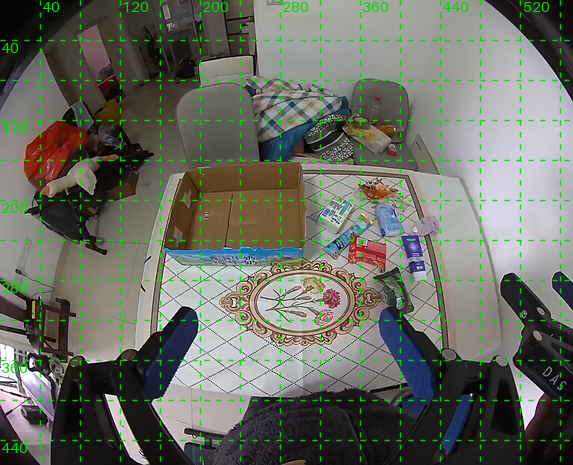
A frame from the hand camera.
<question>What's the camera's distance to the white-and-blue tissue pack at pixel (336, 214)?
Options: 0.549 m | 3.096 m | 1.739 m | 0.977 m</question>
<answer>0.549 m</answer>
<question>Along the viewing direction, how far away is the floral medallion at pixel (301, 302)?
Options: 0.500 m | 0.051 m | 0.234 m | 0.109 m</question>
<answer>0.500 m</answer>
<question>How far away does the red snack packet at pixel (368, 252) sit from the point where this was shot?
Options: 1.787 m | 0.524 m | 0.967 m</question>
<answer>0.524 m</answer>
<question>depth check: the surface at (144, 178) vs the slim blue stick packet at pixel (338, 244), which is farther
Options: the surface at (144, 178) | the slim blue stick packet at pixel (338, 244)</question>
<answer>the surface at (144, 178)</answer>
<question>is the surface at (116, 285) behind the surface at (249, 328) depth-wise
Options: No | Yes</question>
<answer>Yes</answer>
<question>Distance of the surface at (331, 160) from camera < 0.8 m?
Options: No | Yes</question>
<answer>No</answer>
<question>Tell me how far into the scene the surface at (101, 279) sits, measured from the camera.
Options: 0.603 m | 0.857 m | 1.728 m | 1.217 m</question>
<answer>1.217 m</answer>
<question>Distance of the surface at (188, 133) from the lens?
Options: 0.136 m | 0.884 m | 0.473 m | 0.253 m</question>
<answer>0.884 m</answer>
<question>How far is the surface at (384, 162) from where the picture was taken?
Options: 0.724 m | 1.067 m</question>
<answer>1.067 m</answer>
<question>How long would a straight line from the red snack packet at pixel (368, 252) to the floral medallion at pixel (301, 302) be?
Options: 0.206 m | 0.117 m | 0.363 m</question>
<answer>0.206 m</answer>
